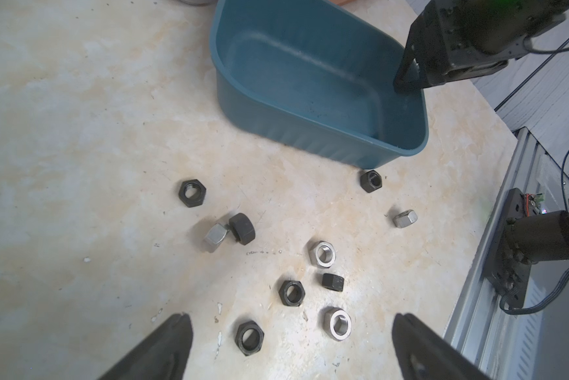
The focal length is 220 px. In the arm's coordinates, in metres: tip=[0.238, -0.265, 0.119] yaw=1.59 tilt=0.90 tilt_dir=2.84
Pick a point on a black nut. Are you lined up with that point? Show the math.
Black nut: pixel (249, 332)
Where the gripper would land if lowered straight down: (241, 302)
Offset right in the image ≈ 0.008 m
Offset up in the image ≈ -0.021 m
Image right, in the arm's axes = (cos(yaw), sin(yaw)) = (cos(1.59), sin(1.59)) = (-0.019, 1.000)
Image up, in the arm's axes = (-sin(yaw), cos(yaw)) = (-1.000, -0.019)
Move = offset right × image right + offset up × image up = 0.008 × (-0.019, 1.000) + (-0.021) × (-1.000, -0.019) = (0.021, 0.008) m
Target = tip + move = (0.238, -0.265) + (0.021, 0.008) = (0.259, -0.257) m
Distance to move = √(0.021² + 0.008²) = 0.022 m
Lined up (within 0.02 m)? 0.022 ≥ 0.02, so no
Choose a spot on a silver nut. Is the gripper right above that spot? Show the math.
Silver nut: pixel (336, 323)
Where the gripper would land if lowered straight down: (241, 302)
Offset right in the image ≈ 0.092 m
Offset up in the image ≈ -0.019 m
Image right, in the arm's axes = (cos(yaw), sin(yaw)) = (cos(1.59), sin(1.59)) = (-0.019, 1.000)
Image up, in the arm's axes = (-sin(yaw), cos(yaw)) = (-1.000, -0.019)
Move = offset right × image right + offset up × image up = 0.092 × (-0.019, 1.000) + (-0.019) × (-1.000, -0.019) = (0.017, 0.092) m
Target = tip + move = (0.238, -0.265) + (0.017, 0.092) = (0.255, -0.173) m
Distance to move = √(0.017² + 0.092²) = 0.094 m
Lined up (within 0.02 m)? 0.094 ≥ 0.02, so no
